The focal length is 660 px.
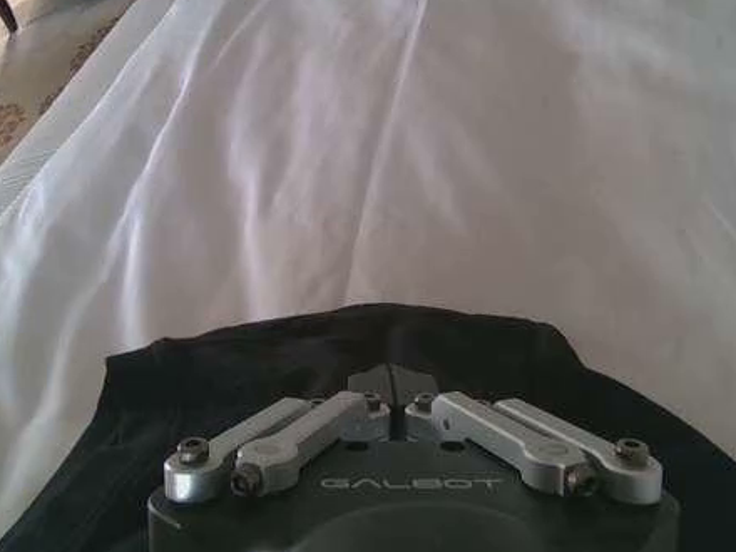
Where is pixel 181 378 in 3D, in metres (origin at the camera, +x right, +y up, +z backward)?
(-0.079, -0.043, -0.278)

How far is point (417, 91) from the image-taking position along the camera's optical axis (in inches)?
15.49

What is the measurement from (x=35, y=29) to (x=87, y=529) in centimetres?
354.0

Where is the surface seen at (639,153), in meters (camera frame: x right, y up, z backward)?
(0.130, 0.059, -0.312)

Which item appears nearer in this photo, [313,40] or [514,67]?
[514,67]

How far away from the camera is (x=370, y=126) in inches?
15.31

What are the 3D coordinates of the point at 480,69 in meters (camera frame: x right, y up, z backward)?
(0.069, 0.125, -0.391)

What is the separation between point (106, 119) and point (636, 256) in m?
0.457

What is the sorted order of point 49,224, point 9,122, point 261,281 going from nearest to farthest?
point 261,281 < point 49,224 < point 9,122

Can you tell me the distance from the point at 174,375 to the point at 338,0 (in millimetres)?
378

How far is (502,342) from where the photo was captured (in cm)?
26.4

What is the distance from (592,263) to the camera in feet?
0.944

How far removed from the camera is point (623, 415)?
23.4cm

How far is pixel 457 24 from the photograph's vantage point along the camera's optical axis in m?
0.427

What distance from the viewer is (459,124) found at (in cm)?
36.5

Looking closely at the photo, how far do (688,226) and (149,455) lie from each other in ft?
0.797

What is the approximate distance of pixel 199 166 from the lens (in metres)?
0.447

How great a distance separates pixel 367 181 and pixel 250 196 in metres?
0.084

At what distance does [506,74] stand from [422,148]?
73mm

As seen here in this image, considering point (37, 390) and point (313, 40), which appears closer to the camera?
point (37, 390)

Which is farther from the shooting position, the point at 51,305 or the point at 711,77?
the point at 51,305

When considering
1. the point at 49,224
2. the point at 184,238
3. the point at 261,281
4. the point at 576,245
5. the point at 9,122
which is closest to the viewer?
the point at 576,245

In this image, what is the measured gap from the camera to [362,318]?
276mm
